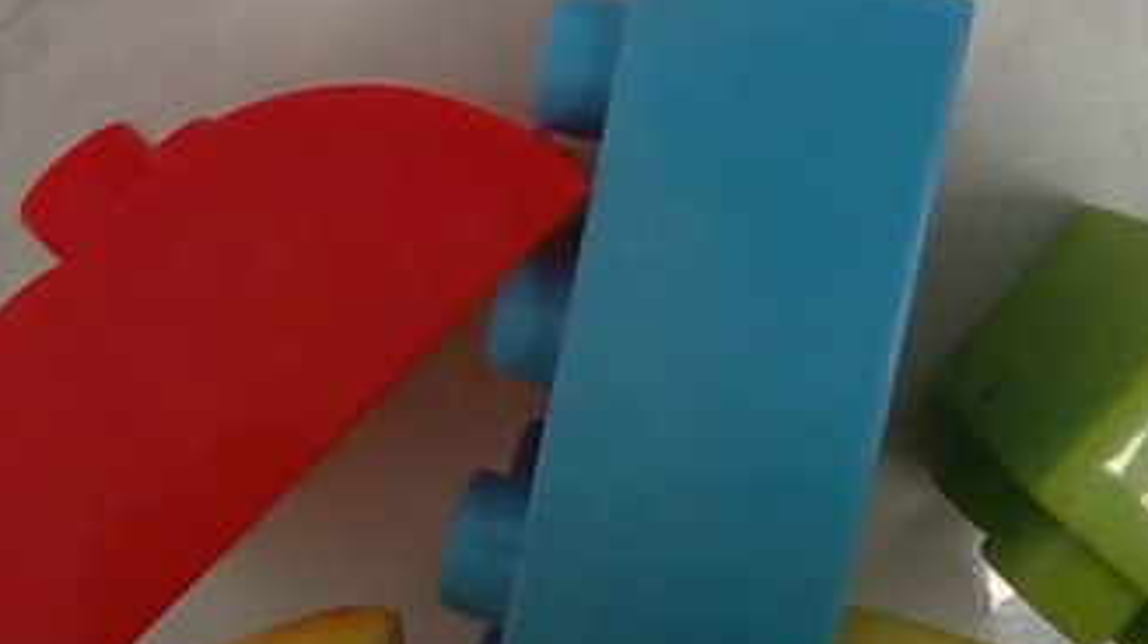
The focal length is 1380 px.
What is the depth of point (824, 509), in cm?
7.6
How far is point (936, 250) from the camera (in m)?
0.109
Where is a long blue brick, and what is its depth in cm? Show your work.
Position in the image: (768, 103)
Opposite edges: (540, 451), (862, 518)
Size in the image = sqrt((862 - 540)^2 + (518 - 451)^2) = 329 px
Physical size: about 1.8 cm
Distance from the camera = focal length * physical size / size in the image = 1380 * 1.8 / 329 = 7.6 cm
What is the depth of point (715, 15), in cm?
7.6
